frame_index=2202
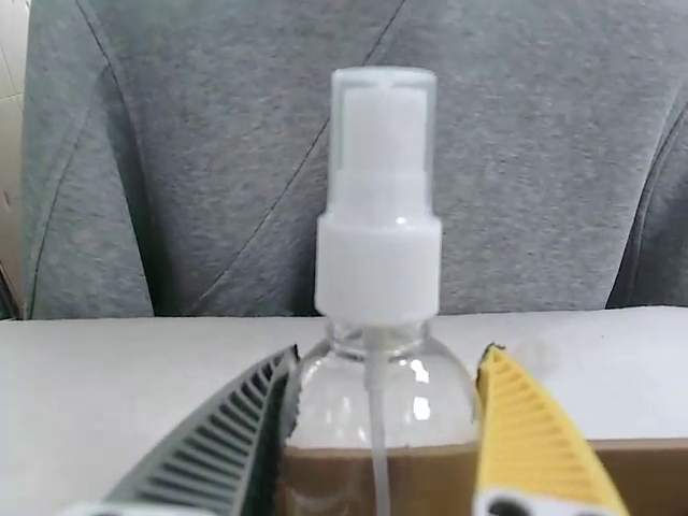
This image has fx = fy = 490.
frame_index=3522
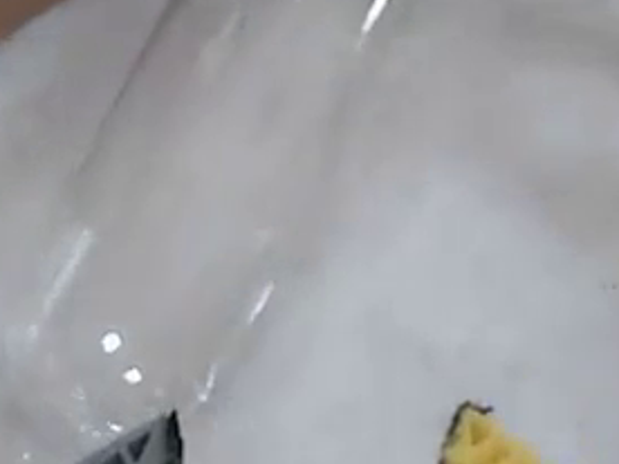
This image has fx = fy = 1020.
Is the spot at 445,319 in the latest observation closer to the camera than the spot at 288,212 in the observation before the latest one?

yes

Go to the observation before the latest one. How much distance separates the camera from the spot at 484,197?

around 0.265 m

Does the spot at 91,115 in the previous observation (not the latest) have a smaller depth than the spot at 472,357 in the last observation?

no

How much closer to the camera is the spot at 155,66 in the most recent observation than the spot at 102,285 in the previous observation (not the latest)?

0.105 m

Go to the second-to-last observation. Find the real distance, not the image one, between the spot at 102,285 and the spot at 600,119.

around 0.286 m

